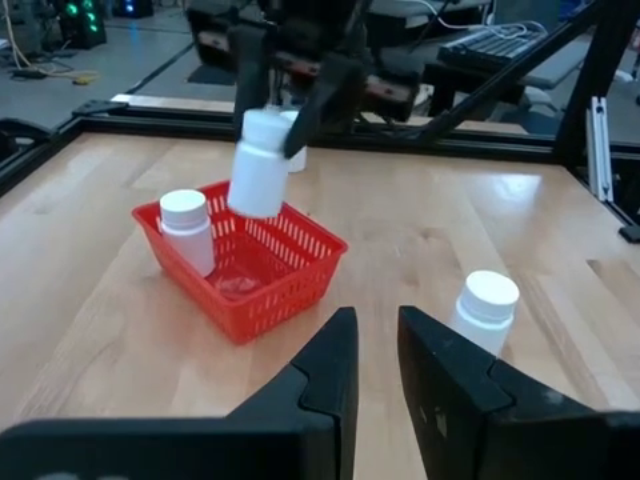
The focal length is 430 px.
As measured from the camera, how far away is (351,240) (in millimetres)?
452

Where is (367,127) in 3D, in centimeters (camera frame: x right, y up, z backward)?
(7.3, 17.2, -66.0)

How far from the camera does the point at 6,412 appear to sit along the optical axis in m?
0.273

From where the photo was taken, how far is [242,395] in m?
0.292

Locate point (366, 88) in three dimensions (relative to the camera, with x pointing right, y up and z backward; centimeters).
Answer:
(3.4, 11.2, -31.9)

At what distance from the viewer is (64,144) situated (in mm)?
599

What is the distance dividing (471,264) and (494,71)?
55.5 centimetres

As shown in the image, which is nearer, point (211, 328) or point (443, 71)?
point (211, 328)

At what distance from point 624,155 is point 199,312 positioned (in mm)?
674

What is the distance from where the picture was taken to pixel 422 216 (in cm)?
49.9

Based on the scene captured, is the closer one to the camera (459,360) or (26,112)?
(459,360)

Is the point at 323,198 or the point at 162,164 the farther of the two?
the point at 162,164

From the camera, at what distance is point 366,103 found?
340mm

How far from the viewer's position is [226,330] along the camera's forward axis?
1.059 ft

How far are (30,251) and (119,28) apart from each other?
17.638 feet

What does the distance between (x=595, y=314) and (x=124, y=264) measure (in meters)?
0.428

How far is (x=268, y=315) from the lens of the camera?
32.5cm

